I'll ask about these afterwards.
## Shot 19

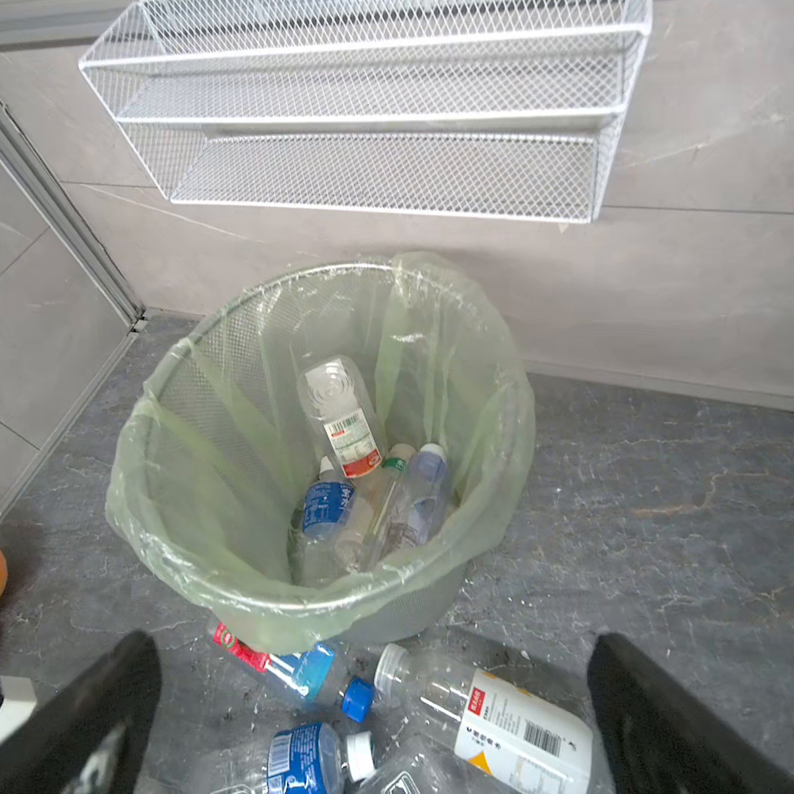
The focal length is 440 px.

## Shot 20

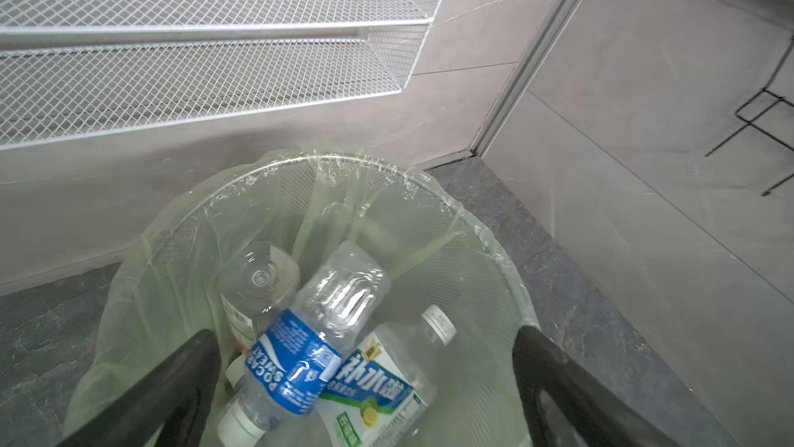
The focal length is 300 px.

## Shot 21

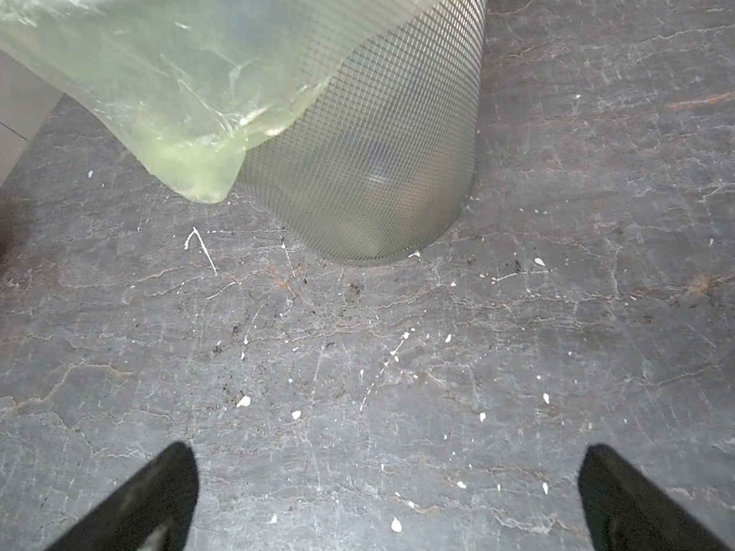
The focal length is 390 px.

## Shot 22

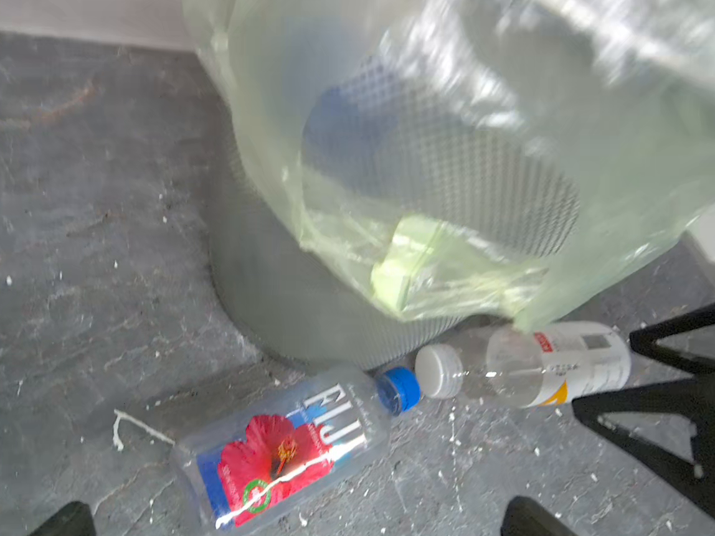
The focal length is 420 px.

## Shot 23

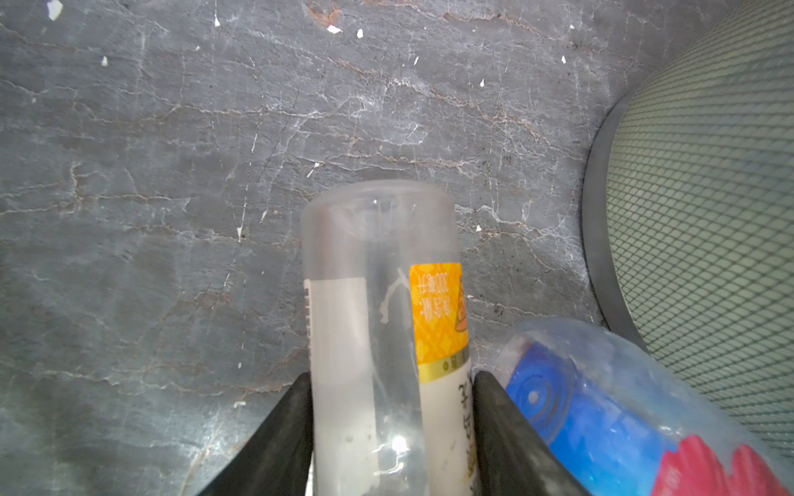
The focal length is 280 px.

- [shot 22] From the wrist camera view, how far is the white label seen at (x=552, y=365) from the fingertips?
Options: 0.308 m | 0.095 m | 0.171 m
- 0.308 m
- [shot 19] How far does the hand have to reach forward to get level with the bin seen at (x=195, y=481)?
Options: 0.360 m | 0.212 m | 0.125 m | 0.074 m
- 0.212 m
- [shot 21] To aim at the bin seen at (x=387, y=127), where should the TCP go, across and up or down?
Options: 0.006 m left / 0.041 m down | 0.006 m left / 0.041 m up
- 0.006 m left / 0.041 m up
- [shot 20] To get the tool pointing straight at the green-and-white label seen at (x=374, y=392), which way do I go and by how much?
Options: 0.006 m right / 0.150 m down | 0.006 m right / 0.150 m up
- 0.006 m right / 0.150 m down
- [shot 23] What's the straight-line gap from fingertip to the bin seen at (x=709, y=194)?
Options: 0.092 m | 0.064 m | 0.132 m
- 0.132 m
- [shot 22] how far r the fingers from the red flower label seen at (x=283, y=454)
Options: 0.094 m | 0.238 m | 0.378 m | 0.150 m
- 0.150 m
